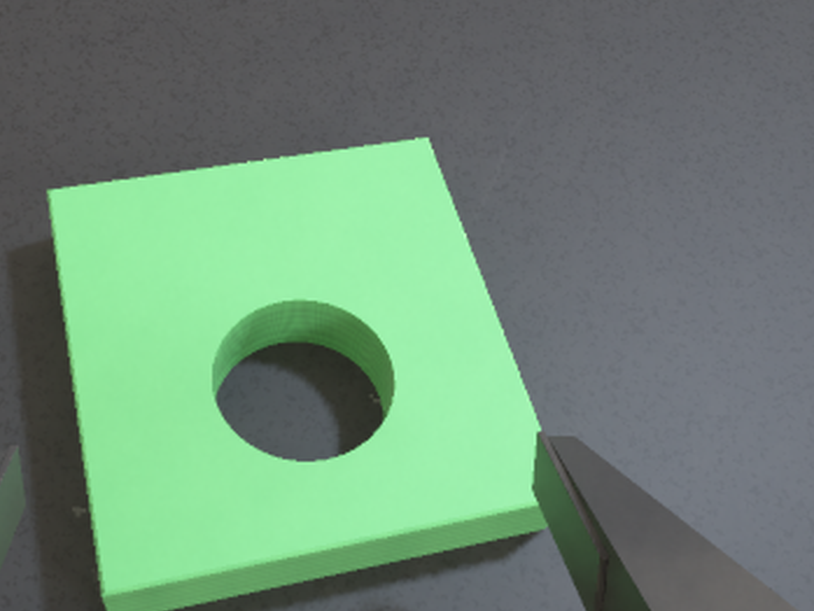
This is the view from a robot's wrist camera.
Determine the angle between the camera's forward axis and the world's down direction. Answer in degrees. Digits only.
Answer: 34
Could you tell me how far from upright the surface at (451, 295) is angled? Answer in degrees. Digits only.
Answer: 90
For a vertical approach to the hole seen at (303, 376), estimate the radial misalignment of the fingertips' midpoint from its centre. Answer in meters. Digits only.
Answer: 0.02
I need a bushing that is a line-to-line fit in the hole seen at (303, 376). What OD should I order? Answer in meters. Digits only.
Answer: 0.03
